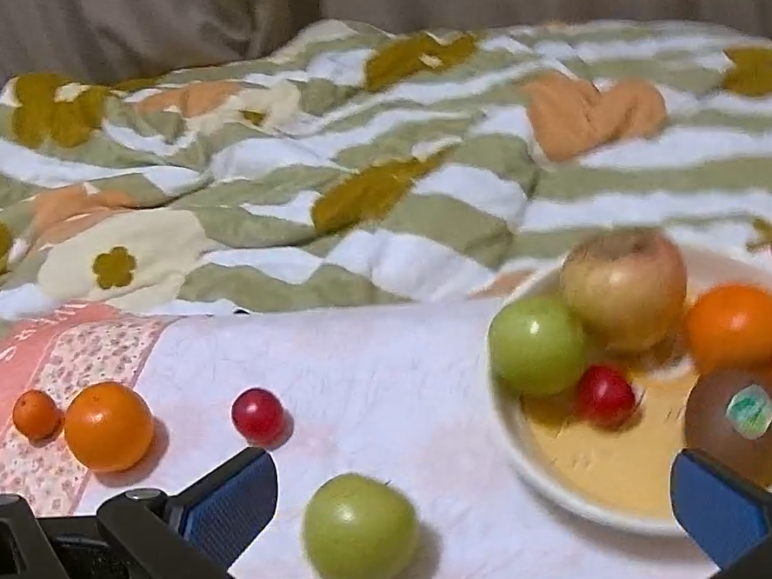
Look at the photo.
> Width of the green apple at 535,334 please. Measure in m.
roughly 0.048 m
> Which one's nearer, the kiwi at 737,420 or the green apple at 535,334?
the kiwi
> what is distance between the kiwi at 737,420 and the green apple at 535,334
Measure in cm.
roughly 10.7 cm
